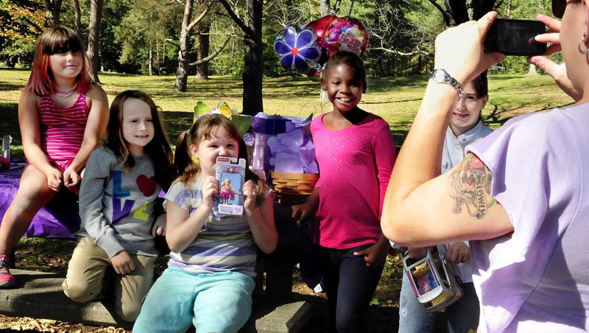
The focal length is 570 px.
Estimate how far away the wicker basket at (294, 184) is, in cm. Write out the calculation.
Edge pixels: (271, 177), (317, 180)
Physical span ≈ 26.3 cm
Span in pixels = √((317 − 271)² + (180 − 177)²) = 46 px
Distance from the camera = focal length × physical span / span in pixels = 570 × 26.3 / 46 = 325.9 cm
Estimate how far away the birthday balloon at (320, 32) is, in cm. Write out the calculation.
Edge pixels: (335, 15), (320, 45)
Physical span ≈ 23.9 cm
Span in pixels = √((335 − 320)² + (45 − 15)²) = 34 px
Distance from the camera = focal length × physical span / span in pixels = 570 × 23.9 / 34 = 400.7 cm
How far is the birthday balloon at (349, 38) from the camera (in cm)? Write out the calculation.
Edge pixels: (324, 37), (368, 37)
Physical span ≈ 30.0 cm
Span in pixels = 368 − 324 = 44 px
Distance from the camera = focal length × physical span / span in pixels = 570 × 30.0 / 44 = 388.6 cm
